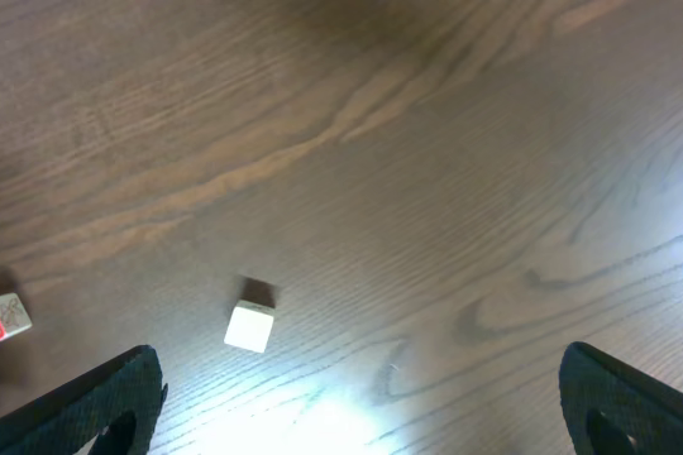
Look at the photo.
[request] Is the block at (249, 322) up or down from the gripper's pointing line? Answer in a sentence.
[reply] Move the gripper down.
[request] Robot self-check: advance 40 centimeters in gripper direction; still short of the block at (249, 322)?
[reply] no
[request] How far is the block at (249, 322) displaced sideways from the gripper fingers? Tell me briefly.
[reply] Close to 8.1 centimeters to the left.
